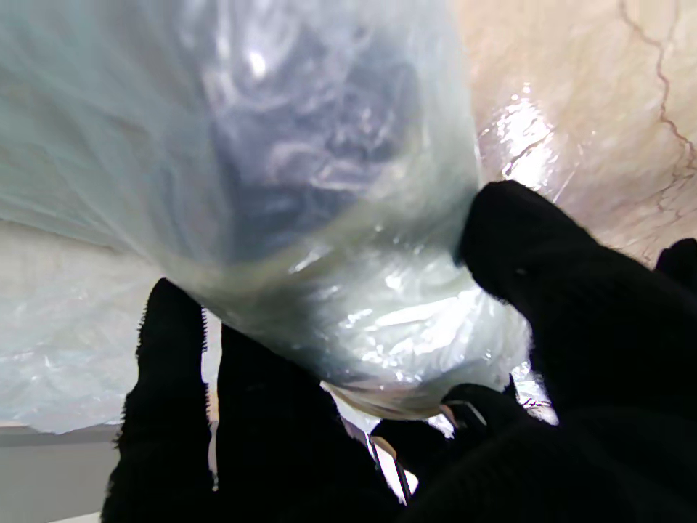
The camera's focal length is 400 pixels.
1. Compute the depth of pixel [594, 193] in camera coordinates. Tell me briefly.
Roughly 23.7 cm from the viewpoint.
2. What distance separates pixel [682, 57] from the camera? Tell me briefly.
It's roughly 15.5 cm from the lens.
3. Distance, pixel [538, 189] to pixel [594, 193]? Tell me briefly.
That's roughly 4.9 cm.
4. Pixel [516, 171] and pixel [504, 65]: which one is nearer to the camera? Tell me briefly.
Pixel [504, 65] is nearer.
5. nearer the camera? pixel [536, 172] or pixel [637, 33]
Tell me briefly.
That's pixel [637, 33].
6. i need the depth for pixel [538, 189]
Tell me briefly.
Approximately 21.4 cm.
